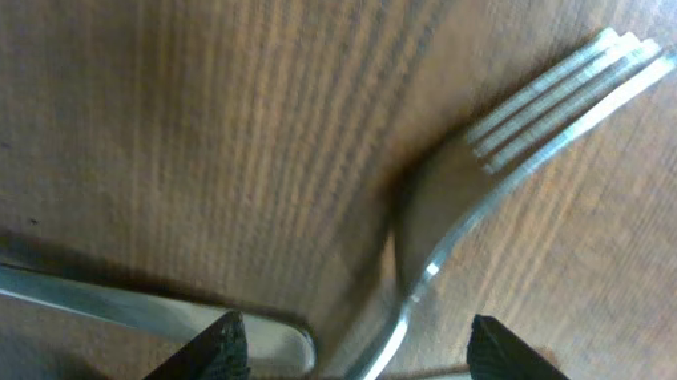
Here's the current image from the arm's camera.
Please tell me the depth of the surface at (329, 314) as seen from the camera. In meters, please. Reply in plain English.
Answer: From where the picture was taken, the surface at (329, 314) is about 0.118 meters away.
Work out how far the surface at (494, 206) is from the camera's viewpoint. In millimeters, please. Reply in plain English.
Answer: The depth of the surface at (494, 206) is 97 millimeters.
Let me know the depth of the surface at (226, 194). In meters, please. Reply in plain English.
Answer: The distance between the lens and the surface at (226, 194) is 0.109 meters.
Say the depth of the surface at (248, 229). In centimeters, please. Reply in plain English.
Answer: Measured from the camera, the surface at (248, 229) is 11.2 centimeters away.
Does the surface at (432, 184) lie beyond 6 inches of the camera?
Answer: no
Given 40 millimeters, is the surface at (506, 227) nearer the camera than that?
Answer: no
